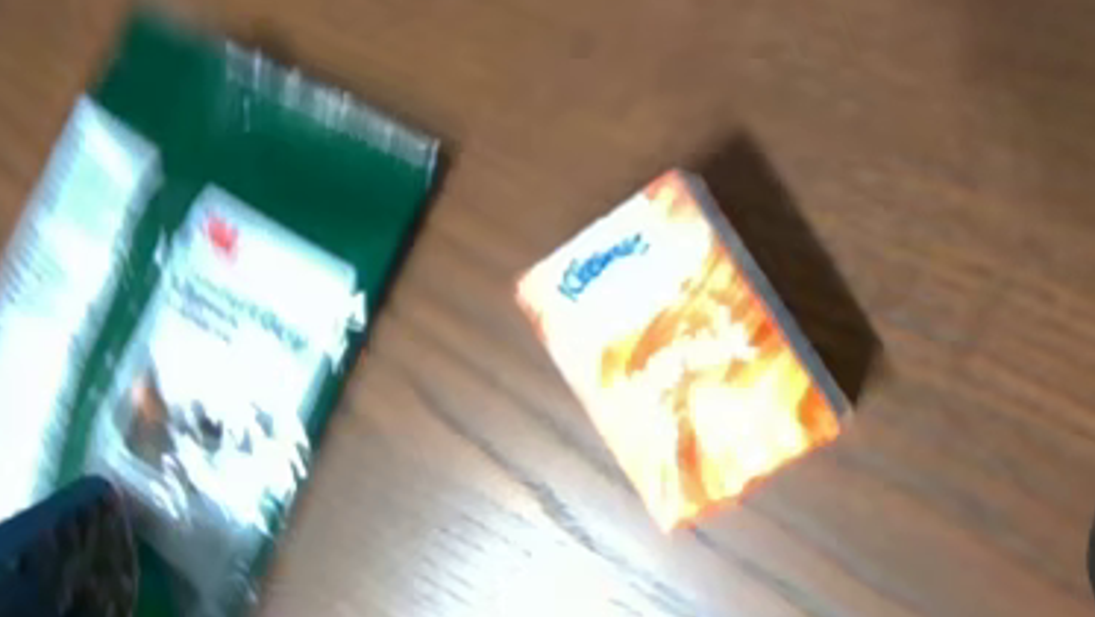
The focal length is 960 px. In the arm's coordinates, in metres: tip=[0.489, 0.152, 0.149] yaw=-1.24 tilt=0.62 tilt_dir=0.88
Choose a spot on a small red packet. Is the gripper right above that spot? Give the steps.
Small red packet: at (697, 374)
Spot straight below the gripper: (796, 410)
Error right in the image ≈ -0.023 m
Error up in the image ≈ 0.008 m
Image right, in the arm's axes = (cos(yaw), sin(yaw)) = (cos(-1.24), sin(-1.24)) = (0.325, -0.946)
Image up, in the arm's axes = (-sin(yaw), cos(yaw)) = (0.946, 0.325)
Move = error right * image right + error up * image up = -0.023 * (0.325, -0.946) + 0.008 * (0.946, 0.325) = (0.000, 0.024) m
Target = tip + move = (0.489, 0.152) + (0.000, 0.024) = (0.489, 0.176) m
Distance to move = sqrt(0.000^2 + 0.024^2) = 0.024 m
Lined up (within 0.02 m)? 0.024 >= 0.02, so no
